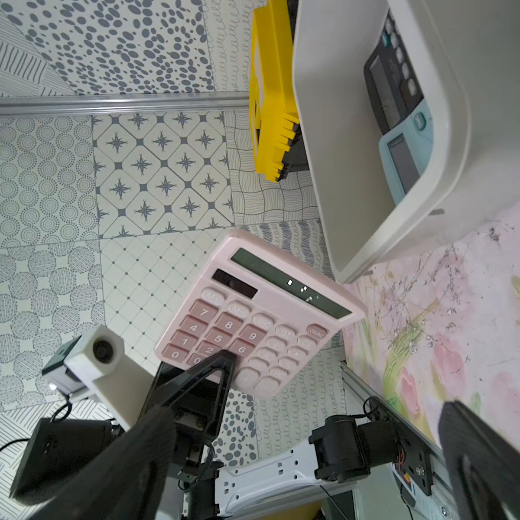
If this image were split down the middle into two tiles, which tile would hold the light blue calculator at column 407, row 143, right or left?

right

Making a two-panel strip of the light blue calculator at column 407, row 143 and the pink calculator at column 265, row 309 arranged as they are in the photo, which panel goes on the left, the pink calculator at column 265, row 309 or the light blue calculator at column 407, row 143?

the pink calculator

